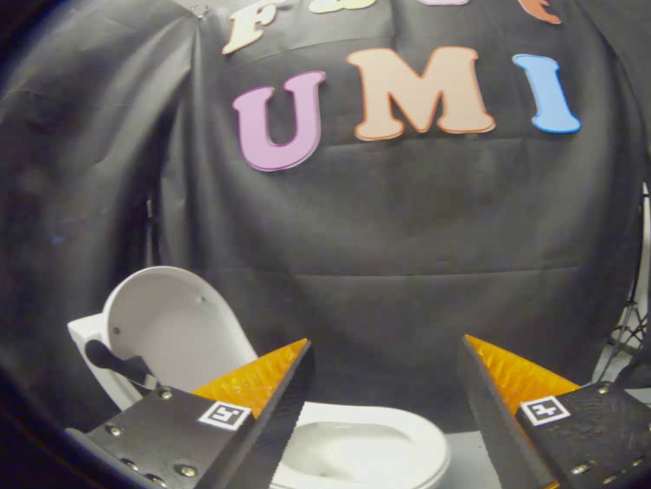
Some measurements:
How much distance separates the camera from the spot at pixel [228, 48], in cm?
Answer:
It's roughly 78.4cm from the lens.
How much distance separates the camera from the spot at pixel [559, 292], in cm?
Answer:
It's roughly 54.0cm from the lens.
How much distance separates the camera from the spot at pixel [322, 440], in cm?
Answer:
It's roughly 44.6cm from the lens.
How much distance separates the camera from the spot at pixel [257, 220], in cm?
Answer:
It's roughly 81.6cm from the lens.
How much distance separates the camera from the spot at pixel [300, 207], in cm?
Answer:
It's roughly 76.8cm from the lens.
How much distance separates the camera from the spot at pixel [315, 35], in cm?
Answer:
It's roughly 66.6cm from the lens.
